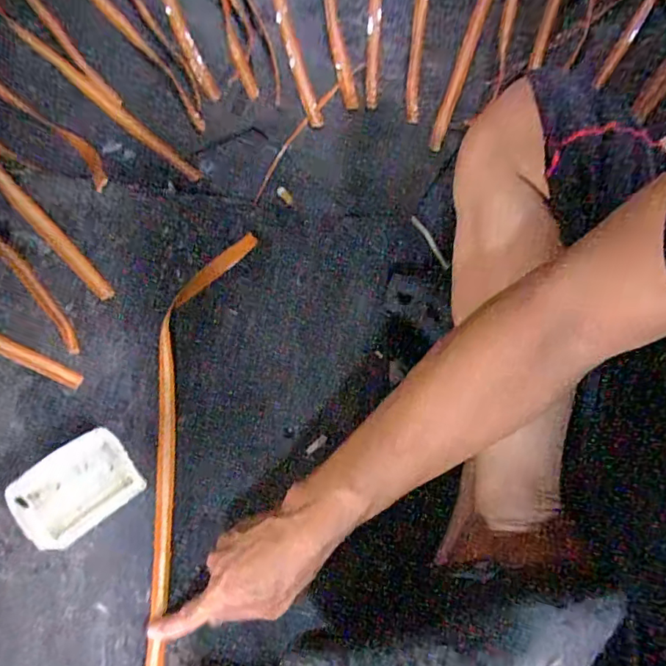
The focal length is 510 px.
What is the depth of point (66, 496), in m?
0.44
